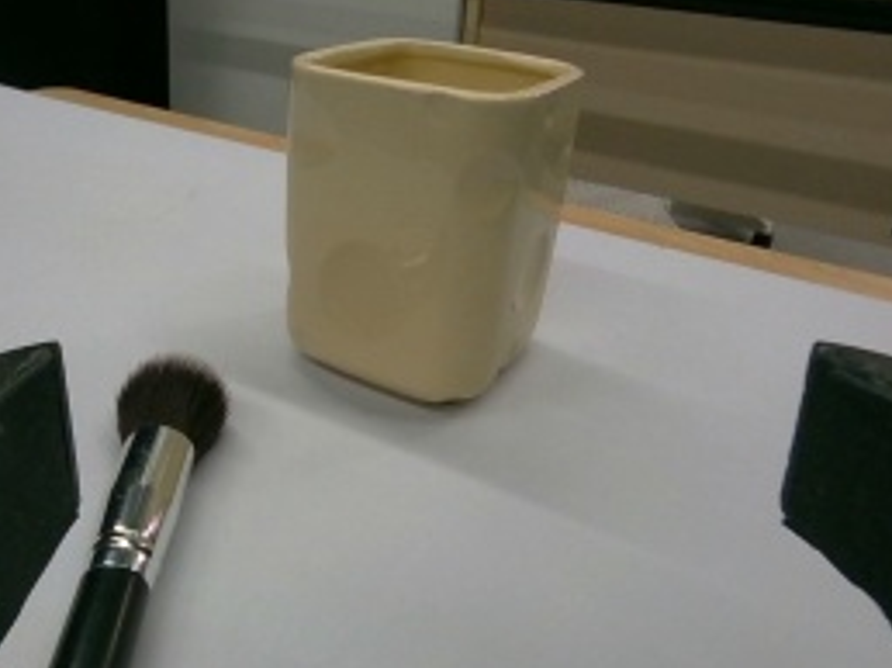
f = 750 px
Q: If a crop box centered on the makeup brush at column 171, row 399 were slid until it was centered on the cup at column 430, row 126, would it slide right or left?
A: right
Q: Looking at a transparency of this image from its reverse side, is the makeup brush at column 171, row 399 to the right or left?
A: right
